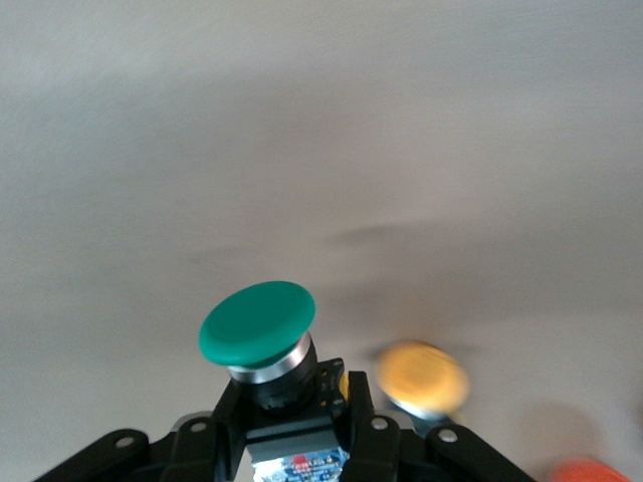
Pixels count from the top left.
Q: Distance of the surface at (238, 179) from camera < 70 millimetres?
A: Nope.
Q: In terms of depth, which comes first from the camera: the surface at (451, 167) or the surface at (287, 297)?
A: The surface at (287, 297).
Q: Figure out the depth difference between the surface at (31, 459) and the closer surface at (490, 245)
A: 97 millimetres.
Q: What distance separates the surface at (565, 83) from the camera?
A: 147 millimetres.
